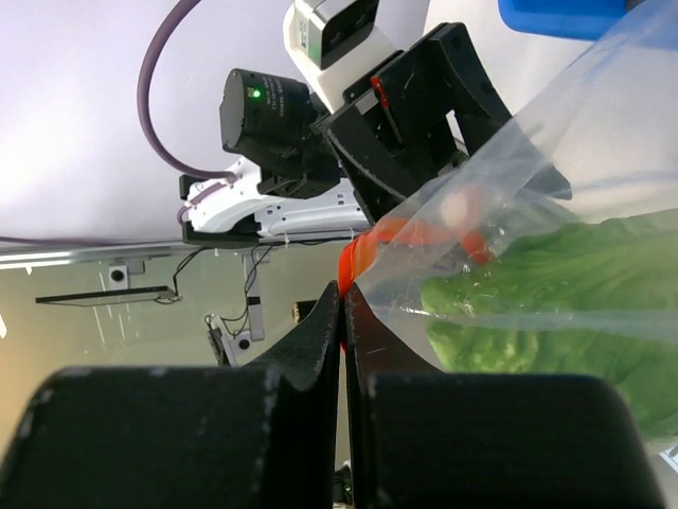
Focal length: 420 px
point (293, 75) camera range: 31.1 inches
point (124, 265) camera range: 35.7 inches
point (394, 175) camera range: 9.2 inches
